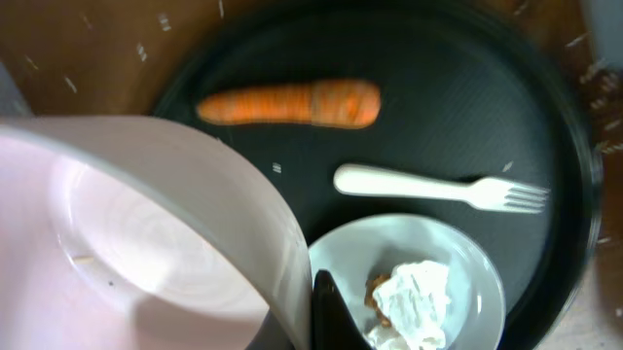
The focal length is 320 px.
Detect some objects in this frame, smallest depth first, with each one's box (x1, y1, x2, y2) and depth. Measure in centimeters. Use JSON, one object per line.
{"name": "orange carrot", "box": [197, 80, 381, 128], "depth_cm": 21.2}
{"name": "black round tray", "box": [154, 0, 601, 349], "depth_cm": 24.0}
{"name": "white plastic fork", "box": [334, 164, 549, 214], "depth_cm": 25.2}
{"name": "crumpled white tissue", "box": [366, 261, 450, 350], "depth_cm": 25.6}
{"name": "white plate", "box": [310, 214, 505, 350], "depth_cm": 25.9}

